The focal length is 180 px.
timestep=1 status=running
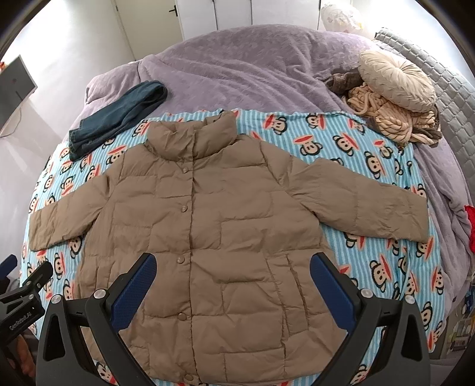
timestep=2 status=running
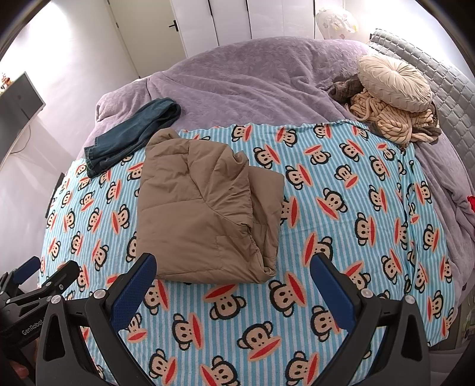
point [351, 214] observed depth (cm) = 38
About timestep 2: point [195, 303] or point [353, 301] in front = point [353, 301]
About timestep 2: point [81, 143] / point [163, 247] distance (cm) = 182
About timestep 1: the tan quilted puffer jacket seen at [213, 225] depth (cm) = 34
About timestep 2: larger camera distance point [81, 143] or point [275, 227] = point [81, 143]
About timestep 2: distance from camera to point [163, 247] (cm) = 29
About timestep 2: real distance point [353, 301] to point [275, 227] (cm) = 27
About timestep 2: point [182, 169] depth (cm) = 36
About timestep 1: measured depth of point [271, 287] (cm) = 28
